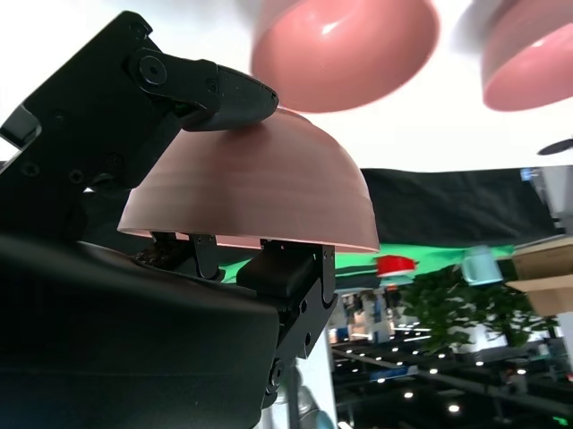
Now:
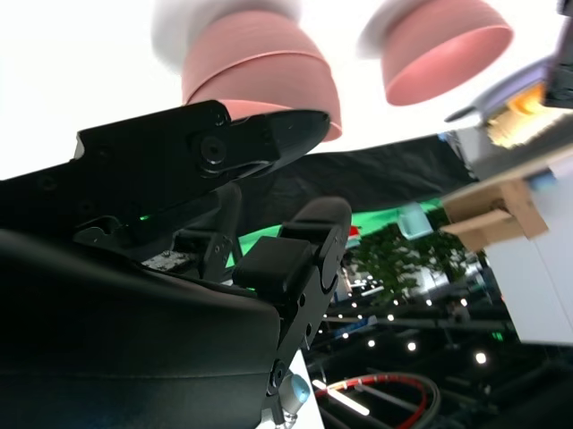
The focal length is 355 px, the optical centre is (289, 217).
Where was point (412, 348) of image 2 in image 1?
[454, 410]
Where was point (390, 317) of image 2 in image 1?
[433, 371]
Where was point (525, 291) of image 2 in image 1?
out of view
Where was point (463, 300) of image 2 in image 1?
[520, 370]
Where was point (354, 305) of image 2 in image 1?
[394, 349]
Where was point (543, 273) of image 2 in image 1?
out of view
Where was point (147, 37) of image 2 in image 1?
out of view
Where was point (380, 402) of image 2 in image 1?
out of view
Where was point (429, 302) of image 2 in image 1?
[480, 364]
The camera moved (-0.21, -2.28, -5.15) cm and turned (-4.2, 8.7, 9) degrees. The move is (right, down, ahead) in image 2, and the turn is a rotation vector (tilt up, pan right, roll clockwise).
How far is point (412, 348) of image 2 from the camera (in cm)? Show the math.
Match in image 1: (454, 410)
Lens distortion: small
Corrected for the turn = (454, 410) rotated by (4.2, -8.7, -9) degrees = (411, 346)
Disparity in y = 346 - 348 = -2 px, too small to triangulate
Depth ≈ 504.1 cm
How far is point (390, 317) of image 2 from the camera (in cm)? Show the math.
Match in image 1: (433, 371)
Lens distortion: small
Corrected for the turn = (433, 371) rotated by (4.2, -8.7, -9) degrees = (389, 316)
Disparity in x = 389 - 390 = -1 px, too small to triangulate
Depth ≈ 529.4 cm
